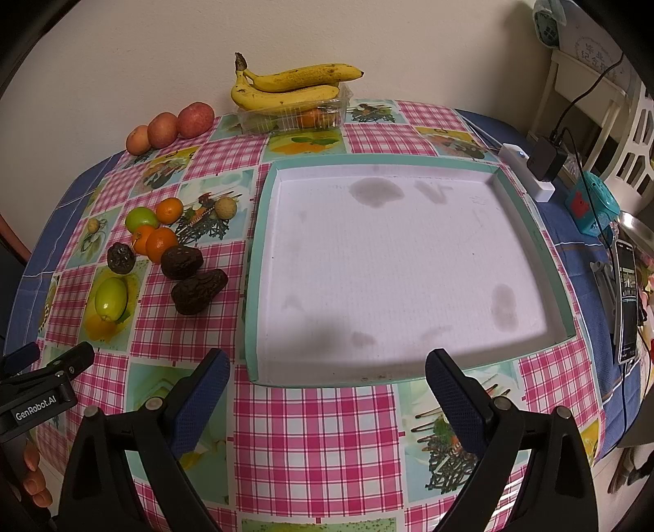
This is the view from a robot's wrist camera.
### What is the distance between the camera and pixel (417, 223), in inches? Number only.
9.4

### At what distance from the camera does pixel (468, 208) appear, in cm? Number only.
24.8

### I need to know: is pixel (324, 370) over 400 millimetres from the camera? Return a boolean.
false

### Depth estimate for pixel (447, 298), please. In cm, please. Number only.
19.9

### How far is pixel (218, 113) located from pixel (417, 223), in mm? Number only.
489

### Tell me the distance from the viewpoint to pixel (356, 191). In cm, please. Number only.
26.4

